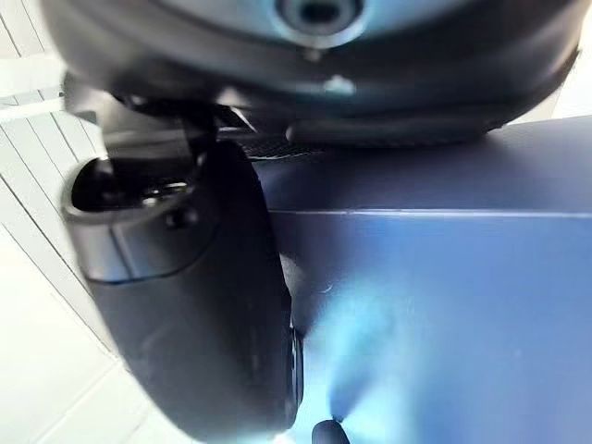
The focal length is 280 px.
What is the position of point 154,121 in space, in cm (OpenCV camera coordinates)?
(-2.4, -1.7, 4.5)

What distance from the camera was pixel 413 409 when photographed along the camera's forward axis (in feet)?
0.284

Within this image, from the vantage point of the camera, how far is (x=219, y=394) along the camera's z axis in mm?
64

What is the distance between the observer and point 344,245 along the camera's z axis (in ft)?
0.211

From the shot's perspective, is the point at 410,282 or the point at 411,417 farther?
the point at 411,417

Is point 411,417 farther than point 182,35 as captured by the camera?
Yes

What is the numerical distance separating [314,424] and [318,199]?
9.4cm

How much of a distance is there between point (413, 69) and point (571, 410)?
0.291 ft

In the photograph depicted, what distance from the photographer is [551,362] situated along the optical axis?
0.198ft

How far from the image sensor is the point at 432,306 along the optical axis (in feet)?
0.209

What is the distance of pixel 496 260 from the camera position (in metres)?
0.053

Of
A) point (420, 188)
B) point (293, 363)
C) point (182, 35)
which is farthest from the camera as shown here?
point (293, 363)

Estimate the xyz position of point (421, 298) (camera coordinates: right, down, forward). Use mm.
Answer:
(27, 16, 63)

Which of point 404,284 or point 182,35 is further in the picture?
point 404,284

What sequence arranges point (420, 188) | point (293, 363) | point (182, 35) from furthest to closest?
point (293, 363)
point (420, 188)
point (182, 35)

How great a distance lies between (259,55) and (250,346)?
0.186 feet

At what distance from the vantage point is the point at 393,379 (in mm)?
82

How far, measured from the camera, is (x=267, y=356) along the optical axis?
0.068 metres

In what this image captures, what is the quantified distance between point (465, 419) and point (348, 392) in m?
0.035

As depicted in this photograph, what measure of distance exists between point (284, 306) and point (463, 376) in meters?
0.050

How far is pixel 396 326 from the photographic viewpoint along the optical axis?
7.1 centimetres

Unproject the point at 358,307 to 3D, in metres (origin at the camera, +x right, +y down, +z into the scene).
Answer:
(0.015, 0.021, 0.072)
